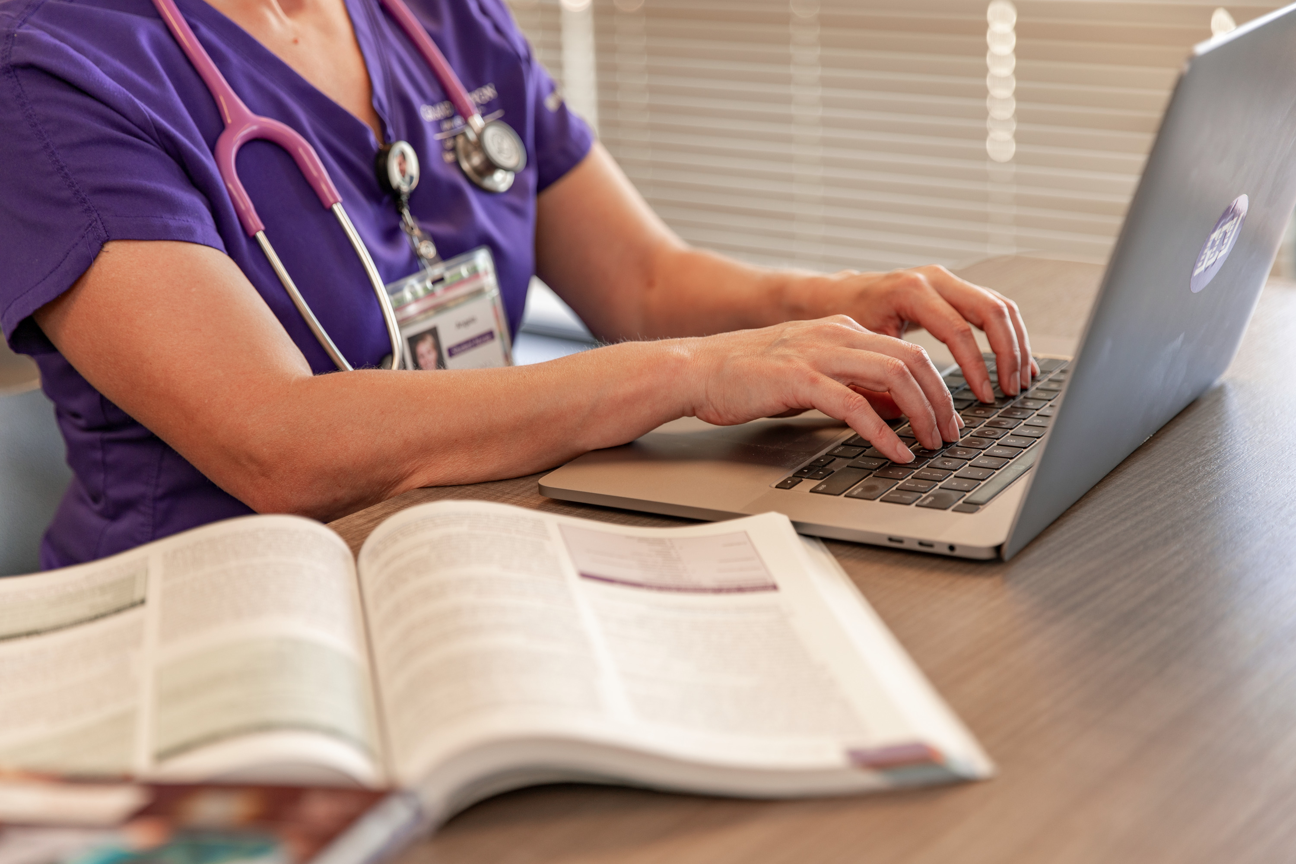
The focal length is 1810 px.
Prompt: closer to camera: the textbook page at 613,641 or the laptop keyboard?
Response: the textbook page

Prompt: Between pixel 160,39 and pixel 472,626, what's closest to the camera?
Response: pixel 472,626

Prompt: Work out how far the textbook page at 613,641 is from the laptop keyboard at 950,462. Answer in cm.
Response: around 22.7 centimetres

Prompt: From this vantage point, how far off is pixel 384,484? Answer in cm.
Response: around 87.2 centimetres

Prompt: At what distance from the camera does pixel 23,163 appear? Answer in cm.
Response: around 90.0 centimetres

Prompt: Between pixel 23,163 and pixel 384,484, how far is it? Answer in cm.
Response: around 24.4 centimetres

